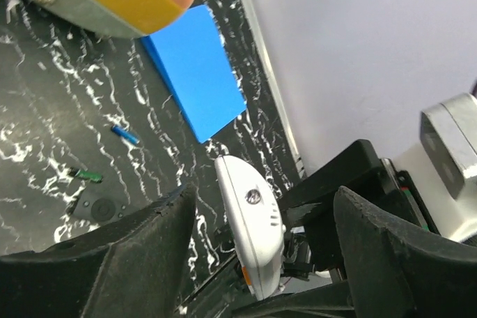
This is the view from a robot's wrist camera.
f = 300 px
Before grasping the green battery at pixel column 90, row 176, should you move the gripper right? no
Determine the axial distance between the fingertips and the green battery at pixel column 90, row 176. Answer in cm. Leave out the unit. 15.4
